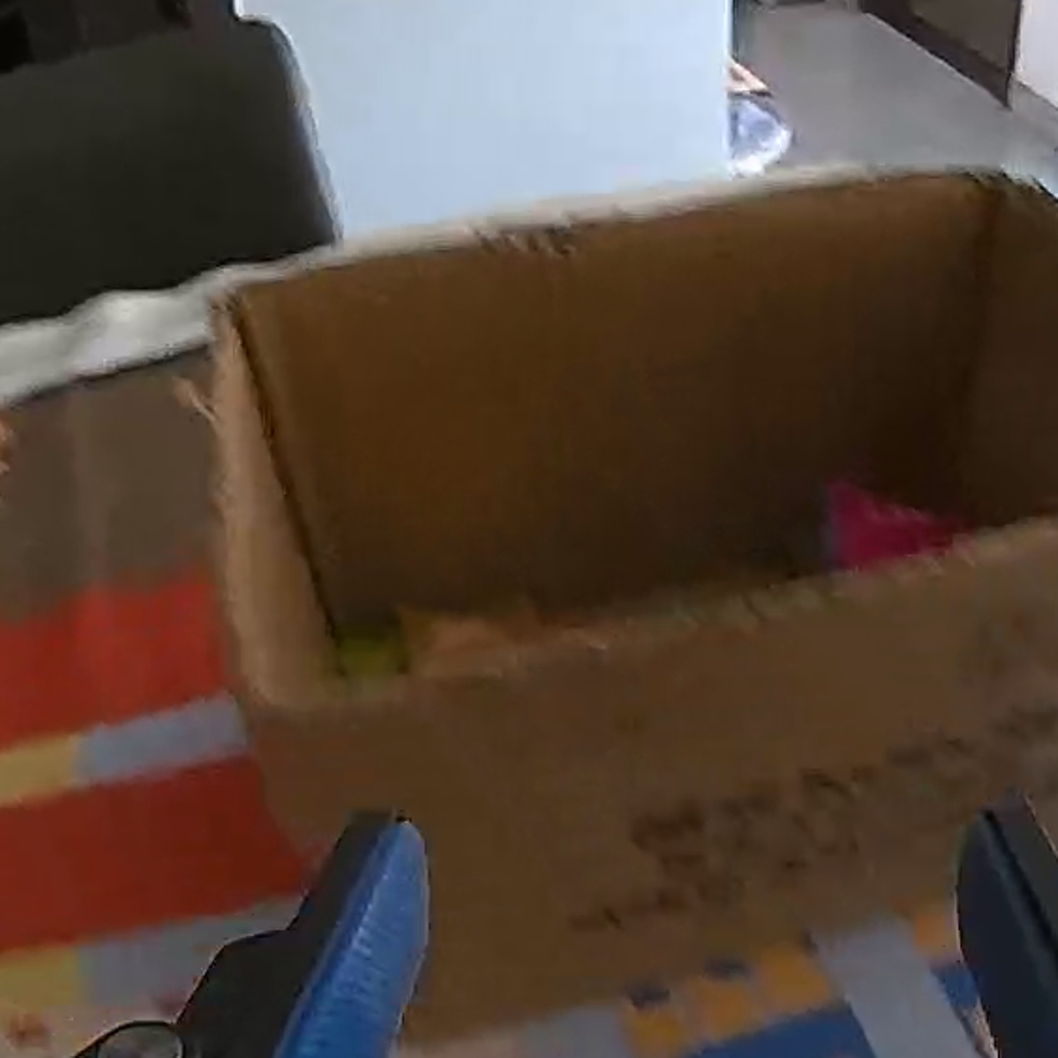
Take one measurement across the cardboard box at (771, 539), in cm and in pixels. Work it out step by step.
True size ~ 19.9 cm
Endpoints: (690, 201), (863, 919)
Apparent size = sqrt((863 - 690)**2 + (919 - 201)**2) = 739 px
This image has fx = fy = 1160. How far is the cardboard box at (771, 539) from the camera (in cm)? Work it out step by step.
Depth = focal length * true size / apparent size = 1160 * 19.9 / 739 = 31.2 cm
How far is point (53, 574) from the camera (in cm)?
42.2
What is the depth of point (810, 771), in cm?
23.7
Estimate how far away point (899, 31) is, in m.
3.241
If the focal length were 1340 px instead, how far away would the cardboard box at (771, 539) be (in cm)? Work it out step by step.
Depth = focal length * true size / apparent size = 1340 * 19.9 / 739 = 36.1 cm
